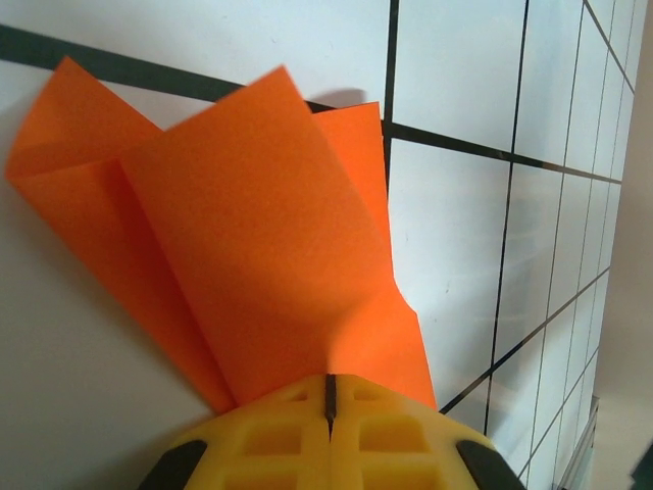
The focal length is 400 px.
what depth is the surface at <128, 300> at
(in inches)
about 2.4 inches

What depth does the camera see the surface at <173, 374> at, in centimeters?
about 6.8 centimeters

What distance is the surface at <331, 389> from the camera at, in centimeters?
about 8.1 centimeters

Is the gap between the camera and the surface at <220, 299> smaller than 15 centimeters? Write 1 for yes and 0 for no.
1

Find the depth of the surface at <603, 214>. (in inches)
about 15.5 inches

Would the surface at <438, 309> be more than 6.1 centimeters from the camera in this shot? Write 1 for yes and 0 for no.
1

